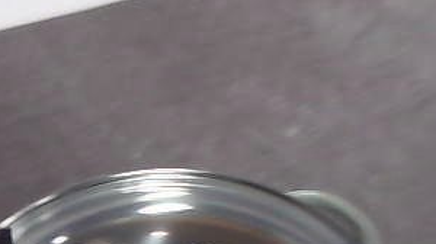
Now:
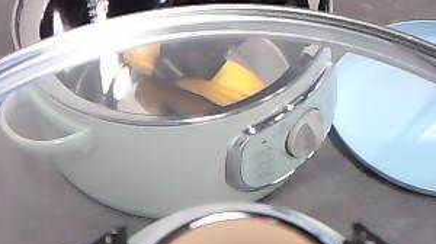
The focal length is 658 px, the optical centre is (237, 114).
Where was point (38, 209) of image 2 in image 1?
out of view
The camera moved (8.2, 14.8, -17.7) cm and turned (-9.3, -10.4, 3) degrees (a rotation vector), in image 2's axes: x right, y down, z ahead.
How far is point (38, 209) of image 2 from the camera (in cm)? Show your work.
In image 1: out of view, so can't triangulate
Estimated depth: about 53.7 cm
